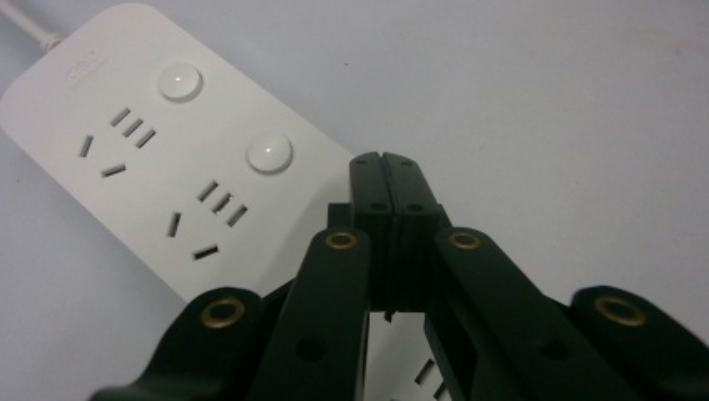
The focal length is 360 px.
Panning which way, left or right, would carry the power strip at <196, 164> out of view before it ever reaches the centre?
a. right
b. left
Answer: a. right
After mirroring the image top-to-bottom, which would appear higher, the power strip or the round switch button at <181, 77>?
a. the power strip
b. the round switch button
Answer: a. the power strip
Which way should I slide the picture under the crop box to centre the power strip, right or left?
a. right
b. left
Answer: a. right
